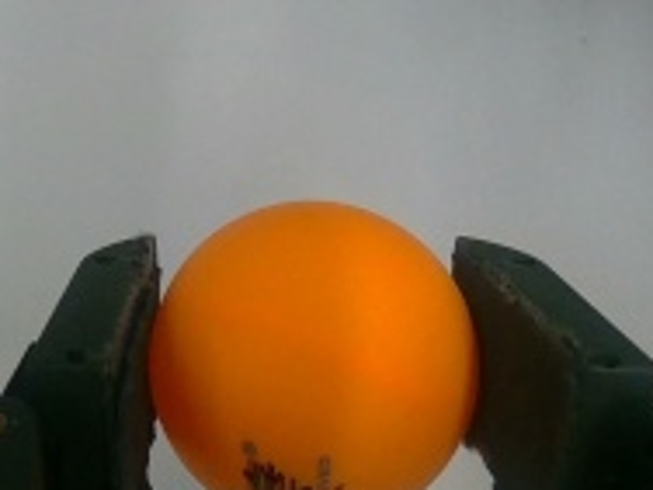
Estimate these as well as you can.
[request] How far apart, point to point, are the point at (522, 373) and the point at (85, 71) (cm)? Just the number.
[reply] 23.7
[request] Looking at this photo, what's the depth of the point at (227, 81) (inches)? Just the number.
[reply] 10.5
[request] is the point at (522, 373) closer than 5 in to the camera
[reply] yes
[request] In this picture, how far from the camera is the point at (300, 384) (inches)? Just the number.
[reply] 2.8
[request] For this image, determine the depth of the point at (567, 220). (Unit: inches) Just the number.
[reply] 9.5
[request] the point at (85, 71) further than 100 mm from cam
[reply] yes
